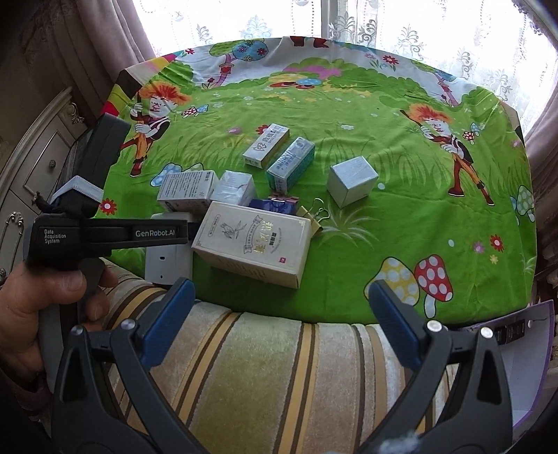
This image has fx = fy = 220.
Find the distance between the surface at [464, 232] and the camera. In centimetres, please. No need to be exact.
21
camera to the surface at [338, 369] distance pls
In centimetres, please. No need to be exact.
11
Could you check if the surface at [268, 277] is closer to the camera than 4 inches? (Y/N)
N
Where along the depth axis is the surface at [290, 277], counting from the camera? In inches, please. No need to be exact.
7
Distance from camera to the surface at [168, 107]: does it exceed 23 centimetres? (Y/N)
Y
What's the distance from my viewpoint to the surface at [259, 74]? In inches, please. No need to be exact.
18
